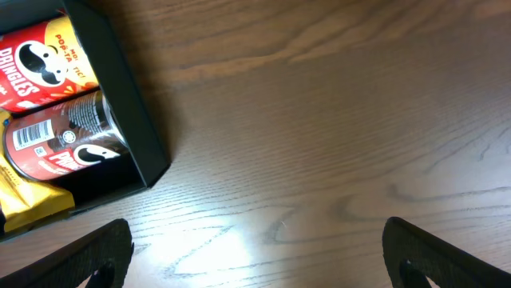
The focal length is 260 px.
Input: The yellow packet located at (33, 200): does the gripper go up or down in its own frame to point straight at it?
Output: Down.
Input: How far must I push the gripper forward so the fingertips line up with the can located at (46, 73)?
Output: 153 mm.
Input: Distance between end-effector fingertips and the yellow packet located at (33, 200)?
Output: 266 mm.
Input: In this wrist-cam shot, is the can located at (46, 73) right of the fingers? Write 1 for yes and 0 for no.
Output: 0
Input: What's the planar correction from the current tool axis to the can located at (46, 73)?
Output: 179 mm left and 34 mm up.
